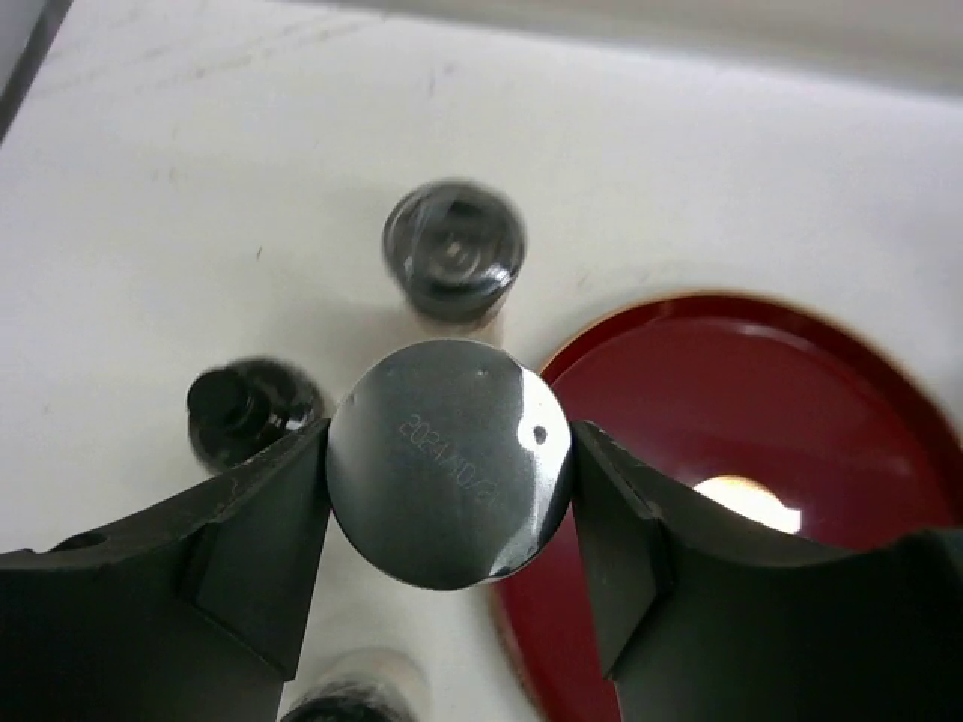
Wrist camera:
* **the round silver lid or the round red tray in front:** the round silver lid
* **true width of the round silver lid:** 2.2 inches
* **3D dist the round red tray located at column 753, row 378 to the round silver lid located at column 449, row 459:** 12.3 inches
